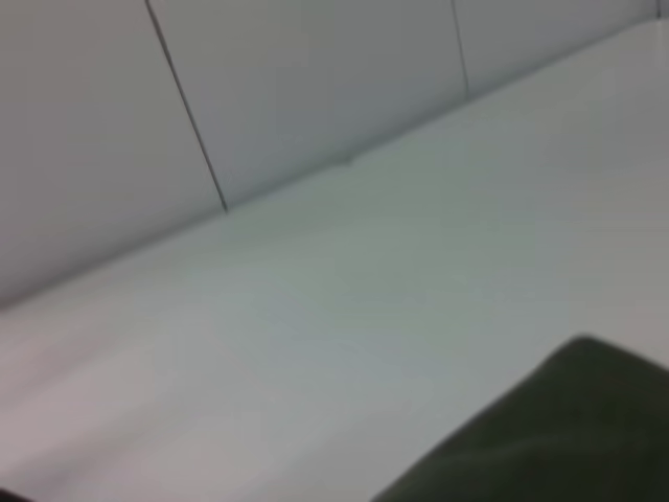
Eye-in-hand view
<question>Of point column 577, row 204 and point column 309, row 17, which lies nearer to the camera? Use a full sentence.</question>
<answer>Between point column 577, row 204 and point column 309, row 17, the lens is nearest to point column 577, row 204.</answer>
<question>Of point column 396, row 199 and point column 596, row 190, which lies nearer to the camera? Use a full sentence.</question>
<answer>Between point column 396, row 199 and point column 596, row 190, the lens is nearest to point column 596, row 190.</answer>
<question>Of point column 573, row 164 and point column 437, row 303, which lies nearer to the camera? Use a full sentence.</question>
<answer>Between point column 573, row 164 and point column 437, row 303, the lens is nearest to point column 437, row 303.</answer>
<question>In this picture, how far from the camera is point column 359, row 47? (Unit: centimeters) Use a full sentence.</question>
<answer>The image puts point column 359, row 47 at a depth of 79.8 centimeters.</answer>
